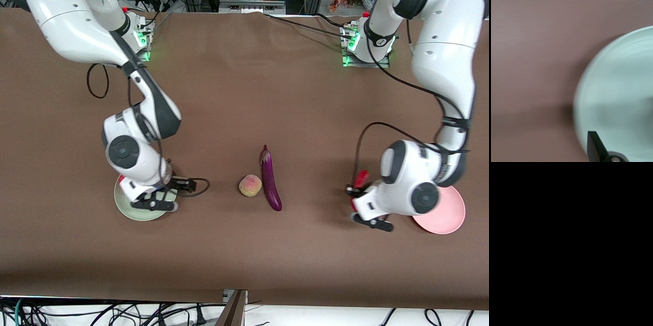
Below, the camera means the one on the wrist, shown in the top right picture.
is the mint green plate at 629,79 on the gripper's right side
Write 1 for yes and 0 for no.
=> 1
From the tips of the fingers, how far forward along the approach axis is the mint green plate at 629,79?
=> 9.1 cm
